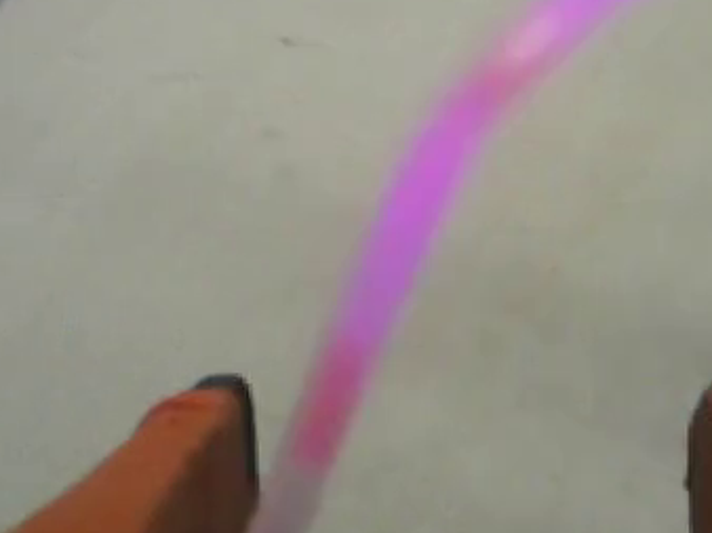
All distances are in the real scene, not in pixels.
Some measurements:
Prompt: Estimate the distance that separates point (552, 506) and point (129, 317).
Response: approximately 191 millimetres

Prompt: What's the as-the-crow-flies distance from point (161, 17) to point (630, 460)?
Response: approximately 325 millimetres

Prompt: What's the depth to point (129, 317)?
Response: approximately 435 millimetres

Prompt: Tell me the distance from the viewpoint to point (272, 462).
Response: approximately 382 millimetres

Prompt: Are the camera and point (630, 460) more than 190 millimetres apart? True or false?
Response: true

Prompt: I need to know which of point (656, 184) and point (161, 17) is farther from the camera.
Response: point (161, 17)

Prompt: Give me the range from the camera to point (161, 226).
Response: approximately 454 millimetres

Prompt: Tell me the distance from the viewpoint to point (552, 506).
Response: approximately 339 millimetres

